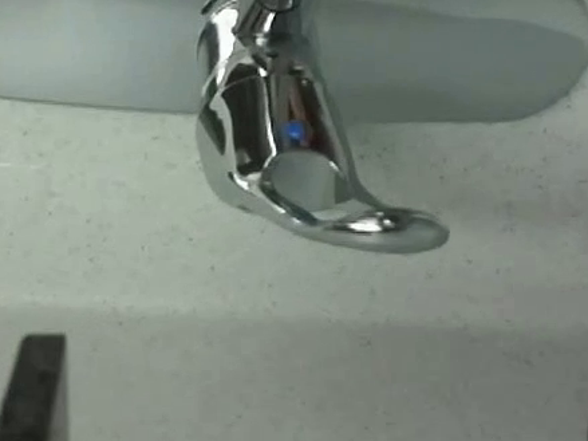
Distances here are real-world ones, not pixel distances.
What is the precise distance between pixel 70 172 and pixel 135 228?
1.59 inches

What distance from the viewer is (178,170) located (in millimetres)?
422

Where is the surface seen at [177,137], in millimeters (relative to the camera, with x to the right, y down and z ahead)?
(-50, -35, 414)

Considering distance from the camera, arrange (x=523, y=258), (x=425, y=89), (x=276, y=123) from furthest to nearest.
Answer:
1. (x=523, y=258)
2. (x=425, y=89)
3. (x=276, y=123)

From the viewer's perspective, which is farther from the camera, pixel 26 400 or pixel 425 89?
pixel 425 89

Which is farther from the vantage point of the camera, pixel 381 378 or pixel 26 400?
pixel 381 378

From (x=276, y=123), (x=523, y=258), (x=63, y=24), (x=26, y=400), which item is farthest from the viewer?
(x=523, y=258)

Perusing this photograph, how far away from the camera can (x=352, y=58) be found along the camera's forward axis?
1.280ft

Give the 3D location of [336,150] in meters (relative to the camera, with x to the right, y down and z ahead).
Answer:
(0.012, -0.021, 0.302)

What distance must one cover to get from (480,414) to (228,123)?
19.2 centimetres

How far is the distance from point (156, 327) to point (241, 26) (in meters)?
0.17

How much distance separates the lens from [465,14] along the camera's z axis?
388 millimetres

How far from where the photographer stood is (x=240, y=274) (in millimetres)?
454

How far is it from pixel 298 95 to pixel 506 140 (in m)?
0.15

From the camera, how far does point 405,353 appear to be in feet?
1.51

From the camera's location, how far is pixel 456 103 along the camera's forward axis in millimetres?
407

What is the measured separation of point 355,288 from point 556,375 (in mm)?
95

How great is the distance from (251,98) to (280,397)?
158 millimetres

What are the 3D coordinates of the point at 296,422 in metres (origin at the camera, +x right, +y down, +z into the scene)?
(0.000, 0.084, 0.411)

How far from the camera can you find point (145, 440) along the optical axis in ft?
1.28

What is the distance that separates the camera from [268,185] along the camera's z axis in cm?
28.5

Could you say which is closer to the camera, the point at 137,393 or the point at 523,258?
the point at 137,393

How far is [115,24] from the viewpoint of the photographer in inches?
14.74
